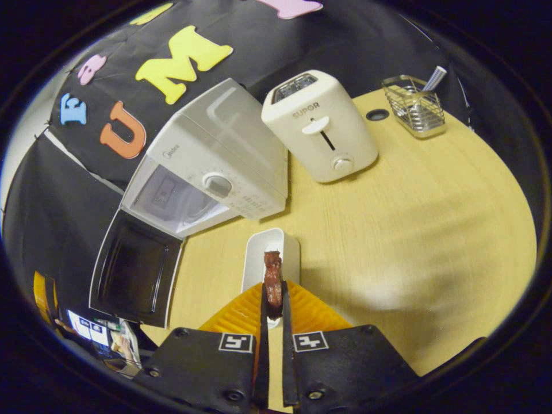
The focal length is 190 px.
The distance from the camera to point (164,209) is 50.7cm.
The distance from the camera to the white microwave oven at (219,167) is 23.1cm.
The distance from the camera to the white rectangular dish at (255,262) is 26.5cm.
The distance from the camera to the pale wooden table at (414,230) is 17.5cm.
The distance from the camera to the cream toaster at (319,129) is 20.1cm.
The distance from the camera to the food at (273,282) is 12.3cm.
